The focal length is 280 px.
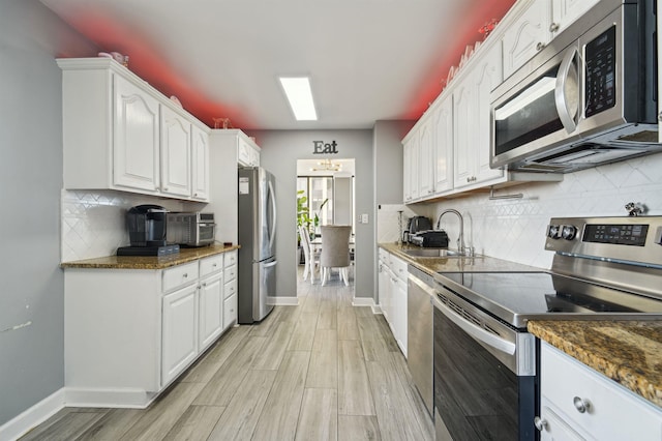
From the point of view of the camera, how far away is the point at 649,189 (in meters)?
1.06

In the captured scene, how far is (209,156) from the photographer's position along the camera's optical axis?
3215mm

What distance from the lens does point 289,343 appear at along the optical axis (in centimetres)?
273

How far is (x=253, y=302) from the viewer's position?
324 centimetres

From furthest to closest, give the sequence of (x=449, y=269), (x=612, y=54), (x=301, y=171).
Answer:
1. (x=301, y=171)
2. (x=449, y=269)
3. (x=612, y=54)

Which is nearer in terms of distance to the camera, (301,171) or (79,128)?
(79,128)

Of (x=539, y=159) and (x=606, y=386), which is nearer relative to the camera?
(x=606, y=386)

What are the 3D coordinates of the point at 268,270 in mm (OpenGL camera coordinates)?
(-790, -633, -3543)

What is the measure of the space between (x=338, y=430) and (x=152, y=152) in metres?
2.33

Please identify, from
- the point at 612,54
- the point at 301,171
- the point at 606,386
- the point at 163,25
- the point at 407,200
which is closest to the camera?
the point at 606,386

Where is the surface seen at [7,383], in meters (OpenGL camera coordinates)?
(-1.73, -0.87, -1.50)

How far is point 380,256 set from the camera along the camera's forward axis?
137 inches

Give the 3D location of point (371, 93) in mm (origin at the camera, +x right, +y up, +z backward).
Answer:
(431, 1338, -2963)

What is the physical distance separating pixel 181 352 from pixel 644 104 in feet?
8.80

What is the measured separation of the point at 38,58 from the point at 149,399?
2222 mm

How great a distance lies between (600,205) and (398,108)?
2486mm

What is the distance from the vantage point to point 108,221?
7.07 ft

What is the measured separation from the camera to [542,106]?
3.64ft

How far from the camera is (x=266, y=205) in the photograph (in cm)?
352

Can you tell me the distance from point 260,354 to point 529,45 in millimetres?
2798

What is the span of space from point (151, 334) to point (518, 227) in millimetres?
2442

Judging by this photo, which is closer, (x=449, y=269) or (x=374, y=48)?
(x=449, y=269)

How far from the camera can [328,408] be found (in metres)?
1.78
